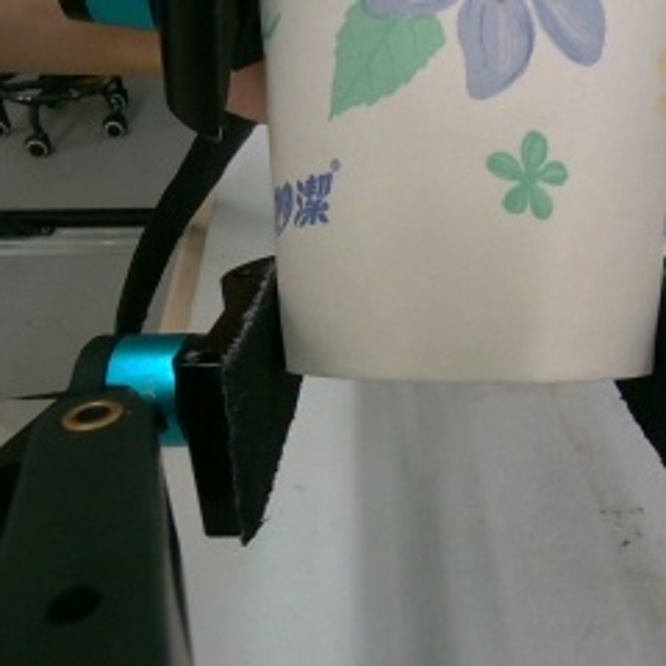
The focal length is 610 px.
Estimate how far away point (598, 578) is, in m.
0.175
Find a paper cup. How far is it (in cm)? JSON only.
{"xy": [470, 115], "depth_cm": 6.2}
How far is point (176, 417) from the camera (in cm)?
7.7
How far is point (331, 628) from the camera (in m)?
0.164
